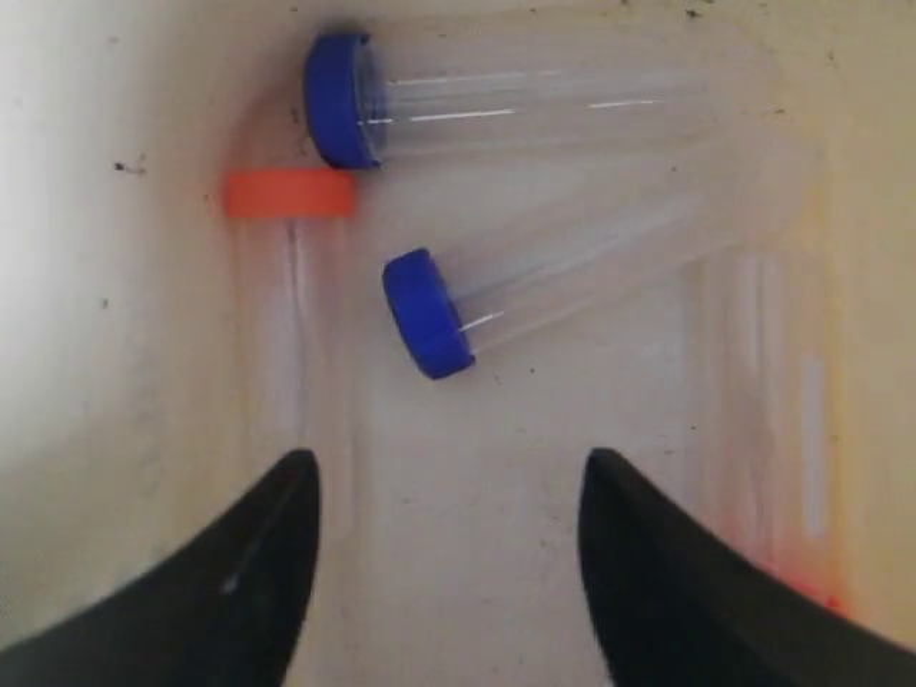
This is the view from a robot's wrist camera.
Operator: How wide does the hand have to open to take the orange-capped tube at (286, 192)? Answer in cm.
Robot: 1.4
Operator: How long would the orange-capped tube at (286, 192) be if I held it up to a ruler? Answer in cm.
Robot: 3.6
